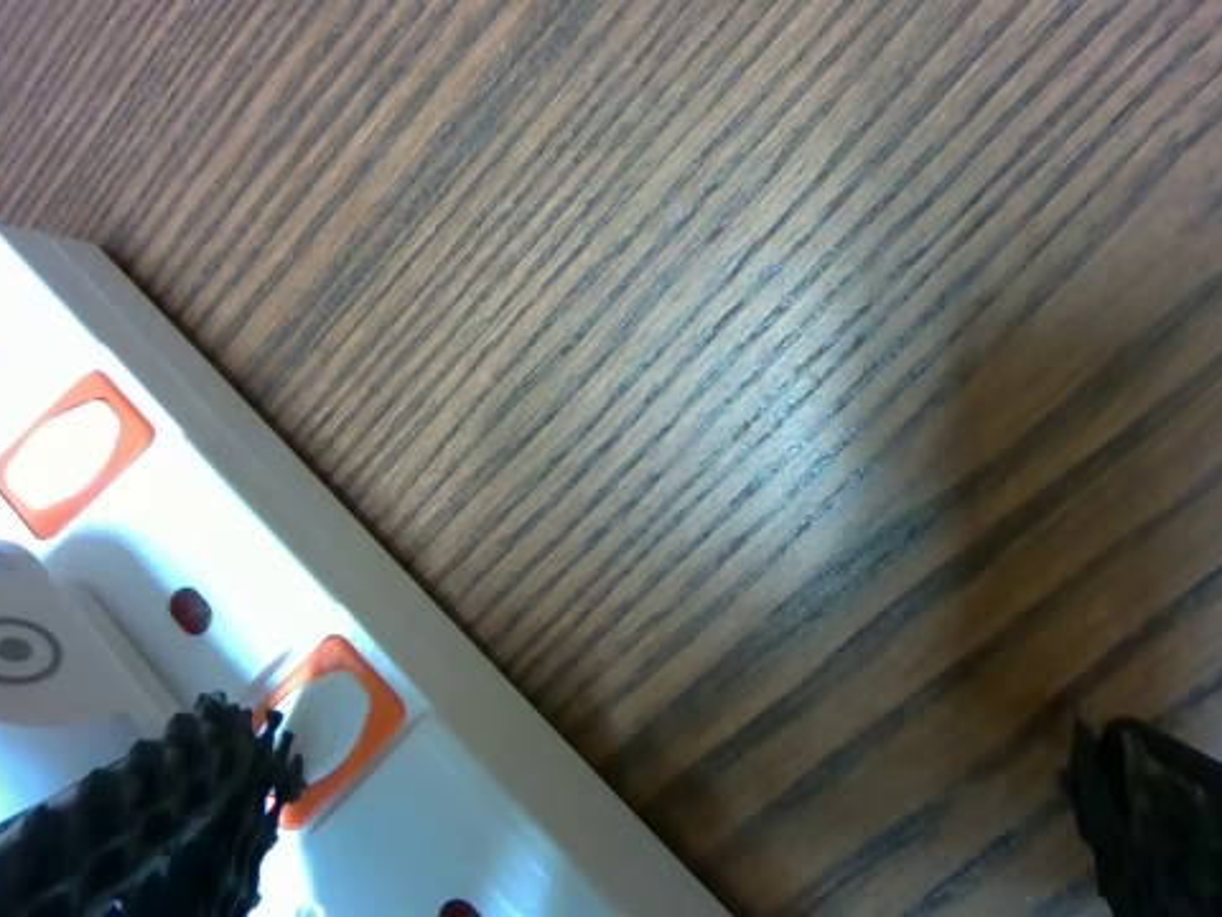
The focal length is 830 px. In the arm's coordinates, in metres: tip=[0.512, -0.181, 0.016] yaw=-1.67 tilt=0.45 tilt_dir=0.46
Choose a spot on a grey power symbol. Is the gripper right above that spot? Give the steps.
Grey power symbol: pixel (6, 648)
Going straight down, the gripper lands at: (731, 696)
Gap right in the picture ≈ -0.072 m
Gap up in the picture ≈ 0.013 m
Picture right, in the arm's axes = (cos(yaw), sin(yaw)) = (cos(-1.67), sin(-1.67)) = (-0.099, -0.995)
Picture up, in the arm's axes = (-sin(yaw), cos(yaw)) = (0.995, -0.099)
Move = gap right × picture right + gap up × picture up = -0.072 × (-0.099, -0.995) + 0.013 × (0.995, -0.099) = (0.020, 0.070) m
Goal = tip + move = (0.512, -0.181) + (0.020, 0.070) = (0.532, -0.111) m
Distance to move = √(0.020² + 0.070²) = 0.073 m
Lined up (within 0.02 m)? 0.073 ≥ 0.02, so no
